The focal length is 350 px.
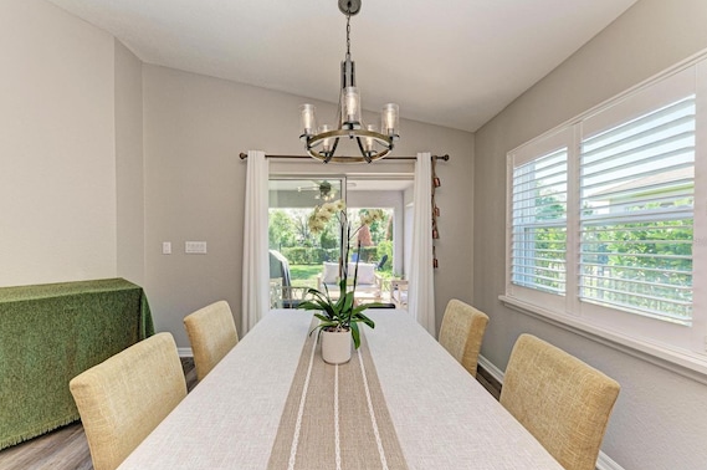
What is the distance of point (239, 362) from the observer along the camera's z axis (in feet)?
4.38

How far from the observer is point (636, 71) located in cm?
169

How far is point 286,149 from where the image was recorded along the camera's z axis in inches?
134

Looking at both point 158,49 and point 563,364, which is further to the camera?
point 158,49

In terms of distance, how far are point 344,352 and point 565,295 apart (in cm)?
157

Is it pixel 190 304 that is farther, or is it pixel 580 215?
pixel 190 304

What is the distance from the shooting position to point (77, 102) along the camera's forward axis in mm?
2610

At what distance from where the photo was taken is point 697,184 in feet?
4.60

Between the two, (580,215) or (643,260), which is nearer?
(643,260)

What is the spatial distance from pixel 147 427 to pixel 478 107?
10.0 feet

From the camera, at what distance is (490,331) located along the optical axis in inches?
126

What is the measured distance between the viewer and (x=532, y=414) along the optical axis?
43.3 inches

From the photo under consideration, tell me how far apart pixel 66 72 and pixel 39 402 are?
7.54 ft

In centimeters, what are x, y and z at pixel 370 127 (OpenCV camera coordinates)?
(8, -49, 163)

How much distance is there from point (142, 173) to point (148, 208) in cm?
34

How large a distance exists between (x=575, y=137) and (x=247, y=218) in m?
2.61

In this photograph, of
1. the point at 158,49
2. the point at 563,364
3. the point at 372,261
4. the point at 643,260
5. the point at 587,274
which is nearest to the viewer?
the point at 563,364

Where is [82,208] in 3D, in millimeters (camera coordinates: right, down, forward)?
(-2112, -206, 2624)

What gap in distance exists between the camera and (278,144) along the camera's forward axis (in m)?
3.40

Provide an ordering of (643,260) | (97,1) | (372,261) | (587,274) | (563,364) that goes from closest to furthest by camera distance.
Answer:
(563,364)
(643,260)
(587,274)
(97,1)
(372,261)

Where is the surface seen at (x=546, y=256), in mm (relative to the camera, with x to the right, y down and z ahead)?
(1298, 150, 2424)

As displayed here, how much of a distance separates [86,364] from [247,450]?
2.07 m

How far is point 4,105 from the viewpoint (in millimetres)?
2174
